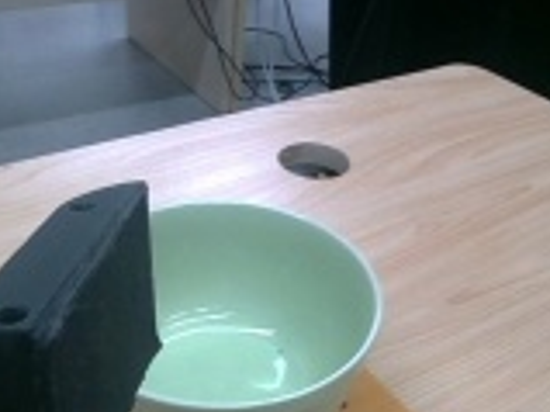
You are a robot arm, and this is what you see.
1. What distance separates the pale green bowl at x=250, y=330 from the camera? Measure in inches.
approximately 13.5 in
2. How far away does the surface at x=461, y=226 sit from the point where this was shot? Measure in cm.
approximately 46.0 cm
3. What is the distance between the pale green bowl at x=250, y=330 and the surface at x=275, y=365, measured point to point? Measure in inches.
approximately 0.8 in
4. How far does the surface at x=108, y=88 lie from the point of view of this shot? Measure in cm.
approximately 193.4 cm
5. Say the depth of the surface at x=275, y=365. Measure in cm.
approximately 33.5 cm
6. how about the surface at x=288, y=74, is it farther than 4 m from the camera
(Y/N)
N
